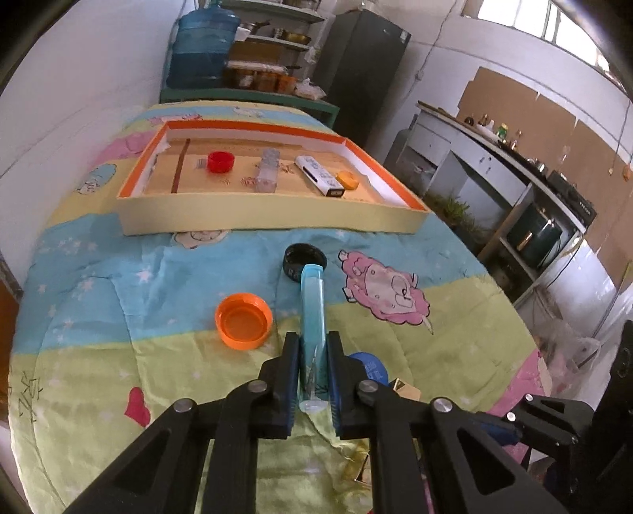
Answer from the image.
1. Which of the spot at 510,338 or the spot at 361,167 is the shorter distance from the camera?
spot at 510,338
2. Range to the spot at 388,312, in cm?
17.0
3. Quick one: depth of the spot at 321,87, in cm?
163.4
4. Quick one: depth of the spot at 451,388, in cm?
13.9
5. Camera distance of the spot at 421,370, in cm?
14.3
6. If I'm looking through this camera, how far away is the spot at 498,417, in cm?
10.0
